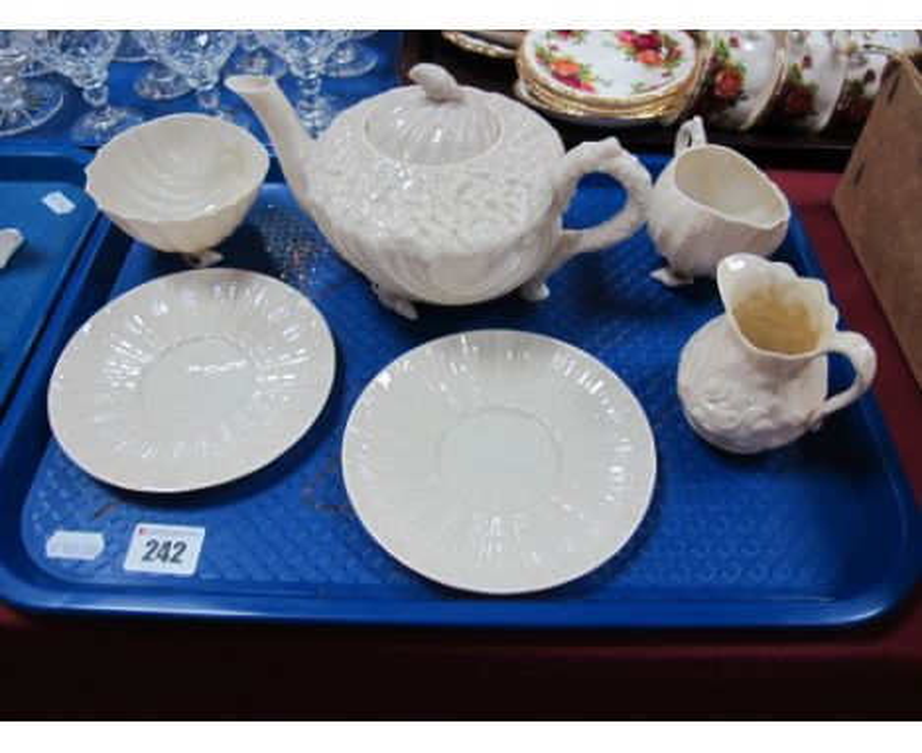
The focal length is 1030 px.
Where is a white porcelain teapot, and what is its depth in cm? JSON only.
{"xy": [444, 190], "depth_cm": 51.5}
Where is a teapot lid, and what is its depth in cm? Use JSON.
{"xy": [432, 121], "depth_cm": 52.5}
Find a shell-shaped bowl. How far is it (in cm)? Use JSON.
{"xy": [178, 180], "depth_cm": 65.1}
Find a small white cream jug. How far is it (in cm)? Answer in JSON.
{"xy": [767, 359], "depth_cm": 49.5}
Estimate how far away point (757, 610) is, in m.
0.491
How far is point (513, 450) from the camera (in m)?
0.543
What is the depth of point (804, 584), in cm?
51.6
